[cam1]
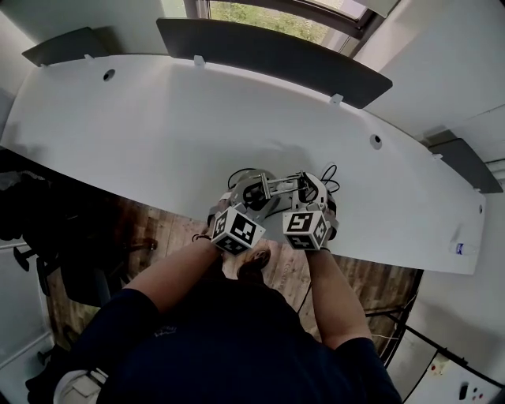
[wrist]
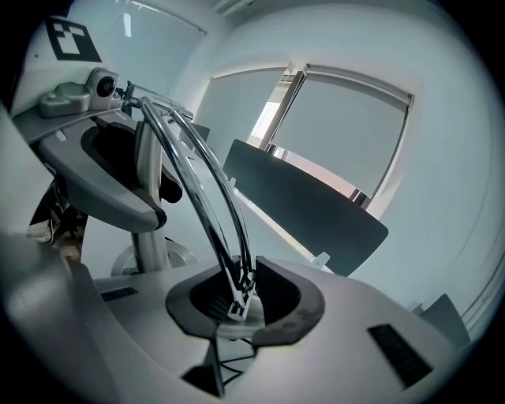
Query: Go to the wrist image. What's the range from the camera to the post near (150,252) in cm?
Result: 9.3 cm
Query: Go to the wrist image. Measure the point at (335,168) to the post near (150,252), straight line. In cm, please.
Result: 77.2 cm
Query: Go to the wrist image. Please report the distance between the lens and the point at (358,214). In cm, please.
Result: 31.1 cm
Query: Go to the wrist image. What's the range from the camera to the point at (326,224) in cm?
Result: 37.6 cm
